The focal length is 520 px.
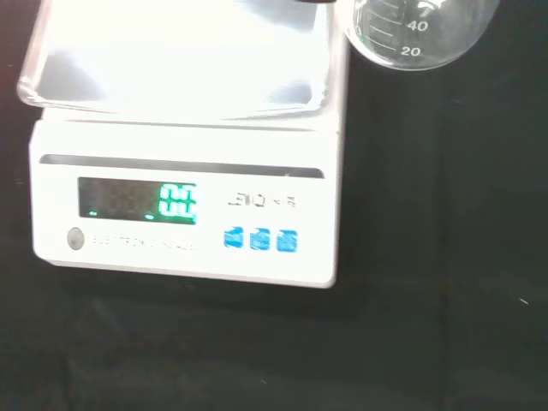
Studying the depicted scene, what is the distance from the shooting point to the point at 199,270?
32.2 centimetres

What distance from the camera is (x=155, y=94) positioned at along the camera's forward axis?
0.320 metres

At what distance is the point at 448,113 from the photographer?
36.3 cm

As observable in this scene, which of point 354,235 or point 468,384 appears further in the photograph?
point 354,235

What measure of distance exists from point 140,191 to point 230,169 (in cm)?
5.8

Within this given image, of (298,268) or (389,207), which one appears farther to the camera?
(389,207)

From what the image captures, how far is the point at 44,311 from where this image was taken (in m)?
0.343

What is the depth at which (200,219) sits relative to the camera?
1.042 feet

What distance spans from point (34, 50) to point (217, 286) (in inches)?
7.28

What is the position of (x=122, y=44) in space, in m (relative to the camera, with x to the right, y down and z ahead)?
(-0.096, -0.102, 0.330)

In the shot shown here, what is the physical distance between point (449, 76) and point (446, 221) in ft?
0.359

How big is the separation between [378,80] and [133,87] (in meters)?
0.172

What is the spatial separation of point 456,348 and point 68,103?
0.898 feet

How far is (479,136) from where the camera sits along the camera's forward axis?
35.5 cm

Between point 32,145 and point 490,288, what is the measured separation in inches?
11.60

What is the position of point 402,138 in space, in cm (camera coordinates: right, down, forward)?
(8.6, -4.7, 36.0)

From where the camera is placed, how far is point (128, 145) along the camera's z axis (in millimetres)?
322

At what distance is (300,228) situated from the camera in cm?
30.8

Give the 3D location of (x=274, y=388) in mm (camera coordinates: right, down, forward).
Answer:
(-1, 108, 311)

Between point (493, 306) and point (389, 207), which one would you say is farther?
point (389, 207)

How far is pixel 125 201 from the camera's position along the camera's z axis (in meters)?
0.324
